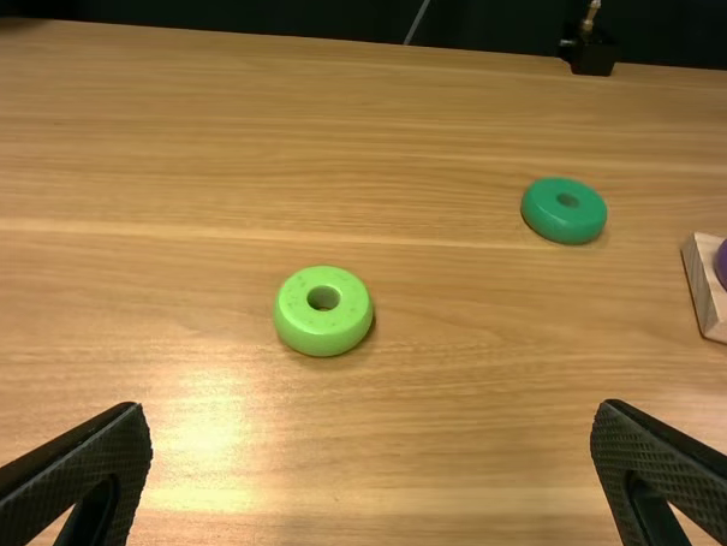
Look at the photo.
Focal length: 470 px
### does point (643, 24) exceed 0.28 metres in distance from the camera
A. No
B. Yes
B.

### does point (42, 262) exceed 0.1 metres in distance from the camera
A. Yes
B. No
A.

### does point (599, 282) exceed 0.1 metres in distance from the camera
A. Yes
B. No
A.

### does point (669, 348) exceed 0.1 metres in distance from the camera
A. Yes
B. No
A.

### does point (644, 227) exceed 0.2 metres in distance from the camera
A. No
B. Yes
B.

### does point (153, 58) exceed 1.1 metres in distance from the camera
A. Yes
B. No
B.

